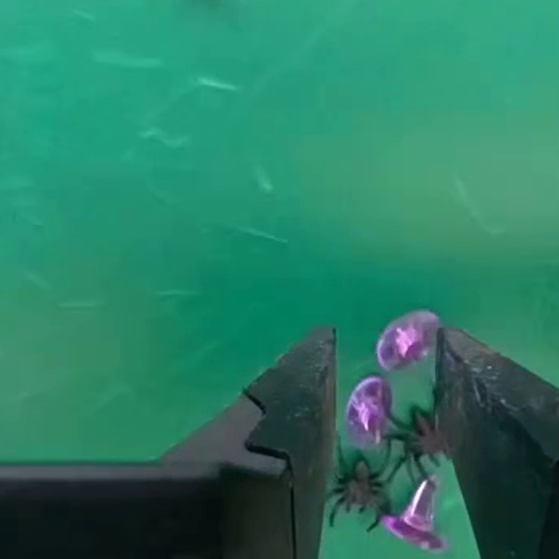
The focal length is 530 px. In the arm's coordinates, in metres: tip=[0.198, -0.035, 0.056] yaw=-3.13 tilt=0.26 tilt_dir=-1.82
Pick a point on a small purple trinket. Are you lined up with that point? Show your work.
Small purple trinket: at (407, 341)
Where the gripper would land: (366, 303)
Error right in the image ≈ 0.014 m
Error up in the image ≈ -0.013 m
Image right, in the arm's axes = (cos(yaw), sin(yaw)) = (cos(-3.13), sin(-3.13)) = (-1.000, -0.012)
Image up, in the arm's axes = (-sin(yaw), cos(yaw)) = (0.012, -1.000)
Move = error right · image right + error up · image up = 0.014 · (-1.000, -0.012) + (-0.013) · (0.012, -1.000) = (-0.014, 0.013) m
Goal = tip + move = (0.198, -0.035) + (-0.014, 0.013) = (0.184, -0.022) m
Length of the move = √((-0.014)² + 0.013²) = 0.019 m
Lined up (within 0.02 m)? 0.019 < 0.02, so yes
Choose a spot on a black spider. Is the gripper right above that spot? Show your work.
Black spider: at (360, 485)
Where the gripper would land: (366, 303)
Error right in the image ≈ -0.002 m
Error up in the image ≈ -0.063 m
Image right, in the arm's axes = (cos(yaw), sin(yaw)) = (cos(-3.13), sin(-3.13)) = (-1.000, -0.012)
Image up, in the arm's axes = (-sin(yaw), cos(yaw)) = (0.012, -1.000)
Move = error right · image right + error up · image up = -0.002 · (-1.000, -0.012) + (-0.063) · (0.012, -1.000) = (0.001, 0.063) m
Goal = tip + move = (0.198, -0.035) + (0.001, 0.063) = (0.199, 0.028) m
Length of the move = √(0.001² + 0.063²) = 0.063 m
Lined up (within 0.02 m)? 0.063 ≥ 0.02, so no
